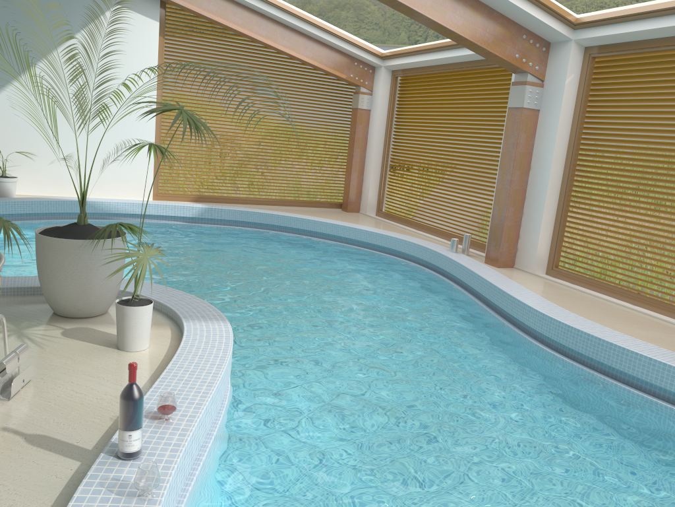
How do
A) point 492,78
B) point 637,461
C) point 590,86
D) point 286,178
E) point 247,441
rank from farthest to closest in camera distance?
point 286,178 → point 492,78 → point 590,86 → point 637,461 → point 247,441

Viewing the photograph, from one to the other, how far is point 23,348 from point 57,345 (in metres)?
0.65

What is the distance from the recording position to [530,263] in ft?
26.3

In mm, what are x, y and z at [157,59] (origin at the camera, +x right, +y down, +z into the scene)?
(-3291, -3544, 10709)

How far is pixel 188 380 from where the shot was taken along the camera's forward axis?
344 cm

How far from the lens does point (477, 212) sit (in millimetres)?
16751

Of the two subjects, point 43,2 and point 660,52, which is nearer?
point 660,52

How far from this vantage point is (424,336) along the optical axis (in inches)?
226

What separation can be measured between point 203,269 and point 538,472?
5.10 meters

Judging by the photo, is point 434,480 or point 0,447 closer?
point 0,447

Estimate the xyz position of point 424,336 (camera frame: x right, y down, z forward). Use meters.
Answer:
(0.86, 0.81, 5.74)

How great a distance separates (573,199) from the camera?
14871 mm

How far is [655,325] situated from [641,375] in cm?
148

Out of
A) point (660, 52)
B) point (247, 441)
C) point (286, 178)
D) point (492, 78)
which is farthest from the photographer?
point (286, 178)

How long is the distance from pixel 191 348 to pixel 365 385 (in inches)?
53.2

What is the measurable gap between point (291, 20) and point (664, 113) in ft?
22.3

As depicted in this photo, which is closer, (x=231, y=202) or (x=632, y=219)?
(x=632, y=219)

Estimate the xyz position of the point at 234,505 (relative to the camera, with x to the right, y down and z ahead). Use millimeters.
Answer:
(-506, 1241, 2886)

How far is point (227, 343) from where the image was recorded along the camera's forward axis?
13.4 ft

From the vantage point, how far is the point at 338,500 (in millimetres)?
3007

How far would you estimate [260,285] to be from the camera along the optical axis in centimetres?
699

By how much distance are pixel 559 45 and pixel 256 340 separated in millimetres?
5550

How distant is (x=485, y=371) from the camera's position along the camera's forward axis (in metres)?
4.99
